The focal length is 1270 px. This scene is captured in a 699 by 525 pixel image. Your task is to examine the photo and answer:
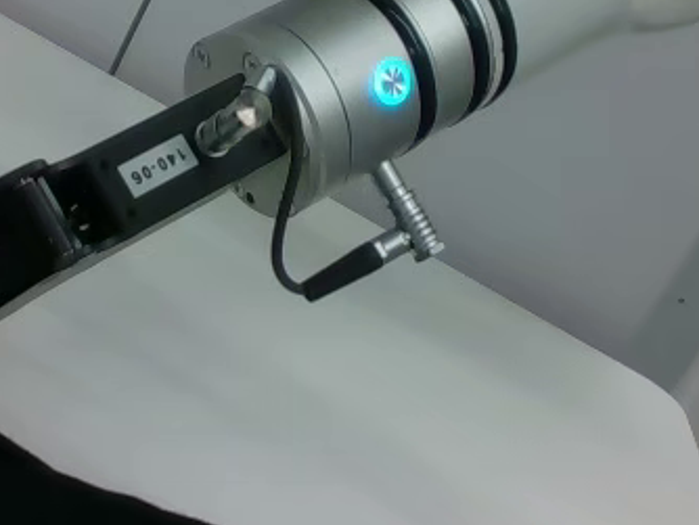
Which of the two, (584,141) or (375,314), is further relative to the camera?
(584,141)

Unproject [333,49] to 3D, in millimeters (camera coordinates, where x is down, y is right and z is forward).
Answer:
(-61, -4, 362)

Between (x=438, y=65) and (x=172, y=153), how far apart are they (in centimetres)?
8.9

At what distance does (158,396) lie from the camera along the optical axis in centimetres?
48.1

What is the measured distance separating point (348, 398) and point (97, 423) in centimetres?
15.4

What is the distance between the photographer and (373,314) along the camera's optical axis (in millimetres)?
680

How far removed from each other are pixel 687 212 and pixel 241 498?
1.593ft

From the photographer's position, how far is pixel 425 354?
0.668 metres

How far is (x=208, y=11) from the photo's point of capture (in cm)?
84.0

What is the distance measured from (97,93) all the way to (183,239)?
0.181 metres

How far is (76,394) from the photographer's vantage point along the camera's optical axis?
17.76 inches

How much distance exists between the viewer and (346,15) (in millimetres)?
370

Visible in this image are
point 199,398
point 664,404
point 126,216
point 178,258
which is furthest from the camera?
point 664,404

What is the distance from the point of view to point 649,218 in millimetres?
850

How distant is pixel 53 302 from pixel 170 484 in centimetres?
10.8

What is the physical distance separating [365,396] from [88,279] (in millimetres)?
136

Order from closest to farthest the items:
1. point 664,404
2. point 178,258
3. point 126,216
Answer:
point 126,216 < point 178,258 < point 664,404

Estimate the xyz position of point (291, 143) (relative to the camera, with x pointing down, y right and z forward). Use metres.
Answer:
(-0.033, -0.016, 0.352)

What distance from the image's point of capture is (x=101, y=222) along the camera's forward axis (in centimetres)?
33.0

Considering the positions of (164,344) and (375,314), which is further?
(375,314)

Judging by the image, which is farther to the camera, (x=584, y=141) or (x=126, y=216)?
(x=584, y=141)

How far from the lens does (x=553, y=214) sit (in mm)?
853

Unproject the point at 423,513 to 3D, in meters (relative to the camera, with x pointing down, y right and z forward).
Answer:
(0.098, 0.028, 0.511)
